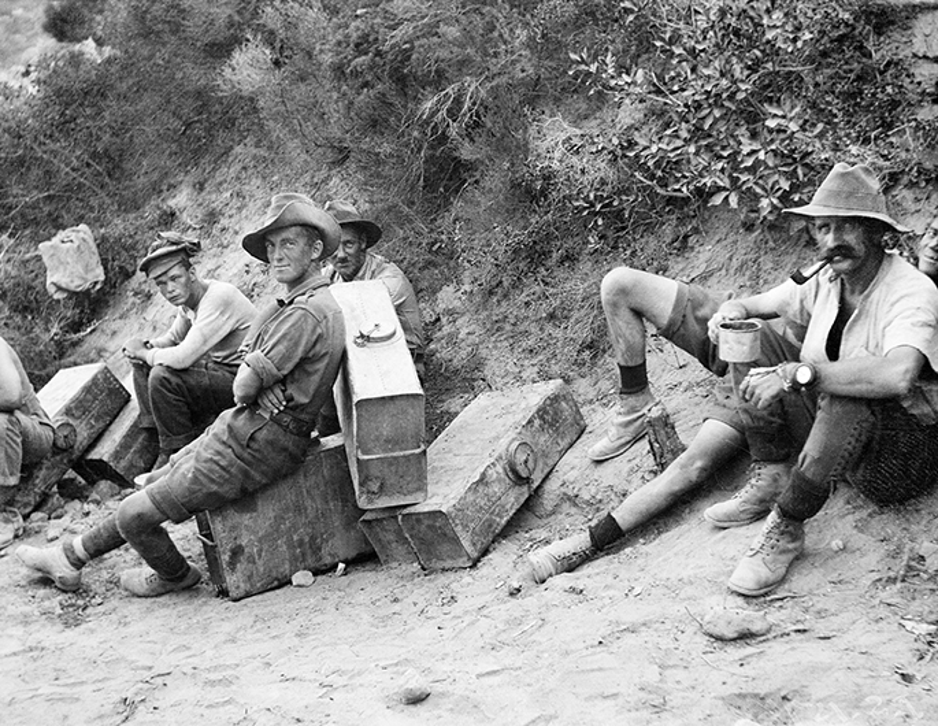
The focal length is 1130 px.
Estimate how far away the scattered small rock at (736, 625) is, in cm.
407.8
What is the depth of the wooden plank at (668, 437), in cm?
532.0
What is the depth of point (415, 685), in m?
4.152
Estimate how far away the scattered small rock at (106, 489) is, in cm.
787.5
